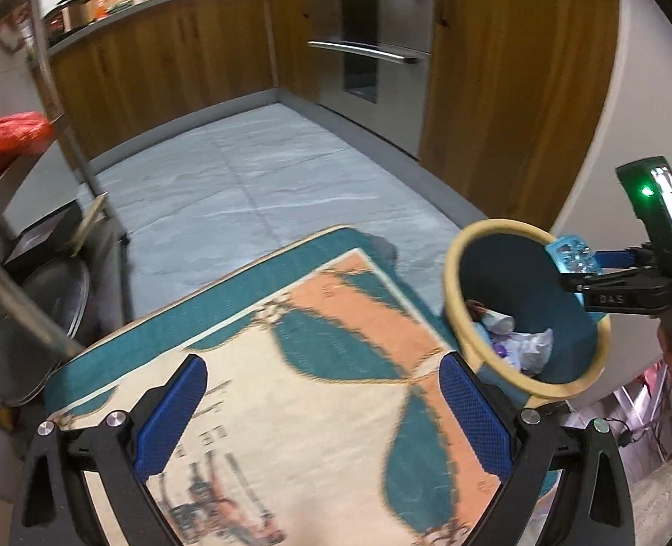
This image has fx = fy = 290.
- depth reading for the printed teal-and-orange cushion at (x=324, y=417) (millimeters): 244
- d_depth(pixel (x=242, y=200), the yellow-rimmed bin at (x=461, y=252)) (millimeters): 497
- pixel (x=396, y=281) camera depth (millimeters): 334
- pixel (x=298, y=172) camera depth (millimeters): 918
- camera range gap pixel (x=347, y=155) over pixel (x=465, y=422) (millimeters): 906
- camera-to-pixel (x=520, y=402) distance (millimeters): 217
